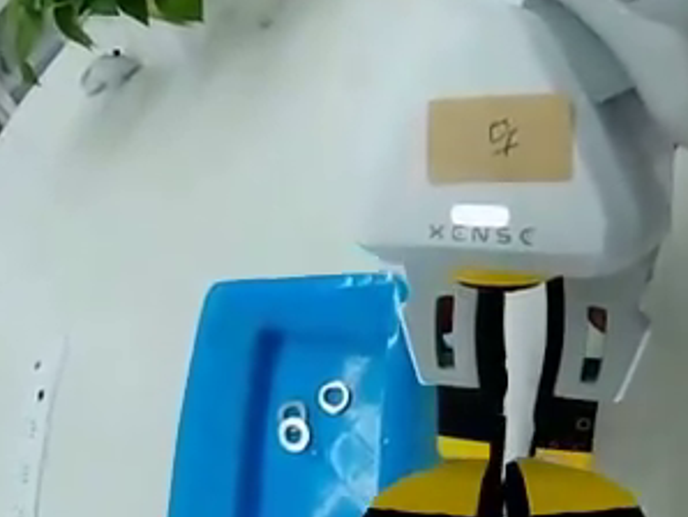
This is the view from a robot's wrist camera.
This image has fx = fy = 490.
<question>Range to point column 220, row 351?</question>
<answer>Looks like 27.7 cm.</answer>
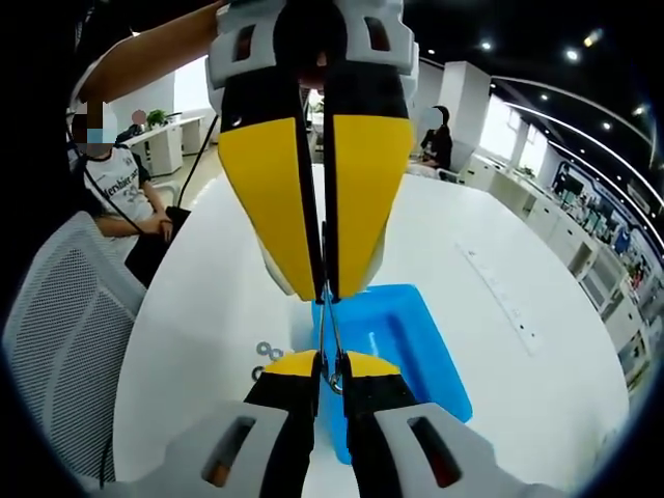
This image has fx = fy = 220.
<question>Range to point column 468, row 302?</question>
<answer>Looks like 30.4 cm.</answer>
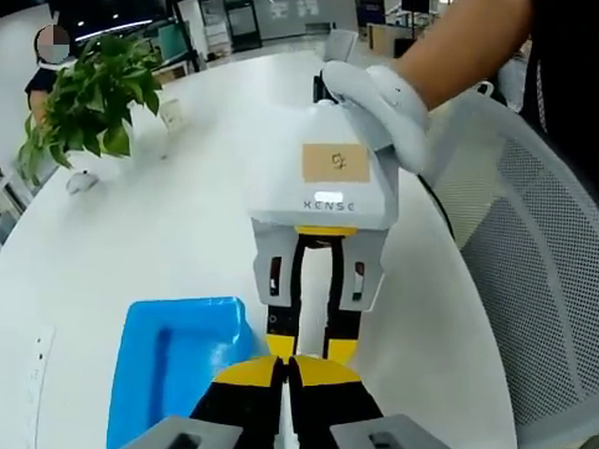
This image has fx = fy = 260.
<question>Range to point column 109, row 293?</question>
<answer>Looks like 28.5 cm.</answer>
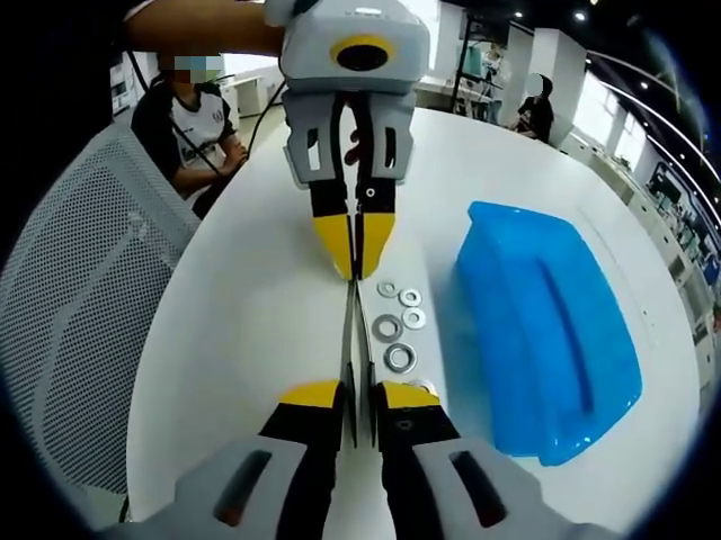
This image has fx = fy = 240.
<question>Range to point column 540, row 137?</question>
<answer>Looks like 138.1 cm.</answer>
